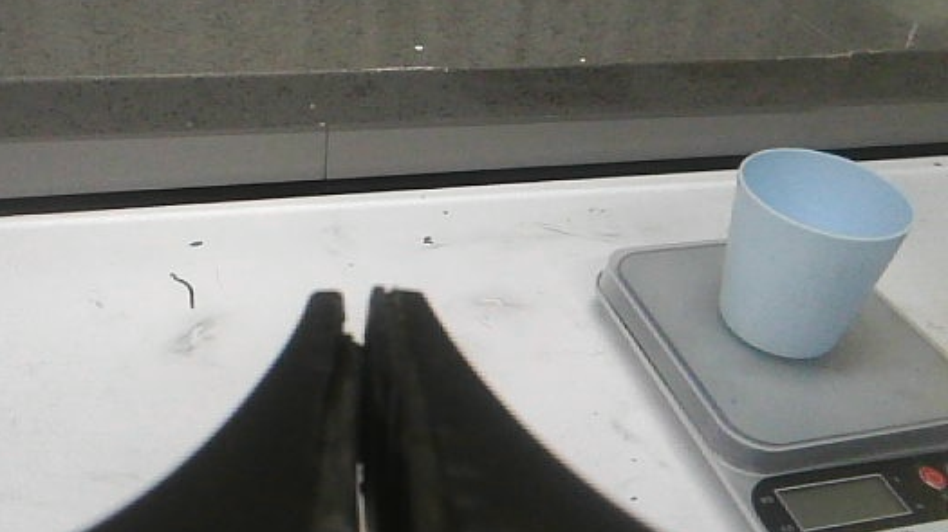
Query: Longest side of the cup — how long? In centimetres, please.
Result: 10.0 centimetres.
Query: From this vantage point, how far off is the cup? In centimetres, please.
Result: 43.0 centimetres.
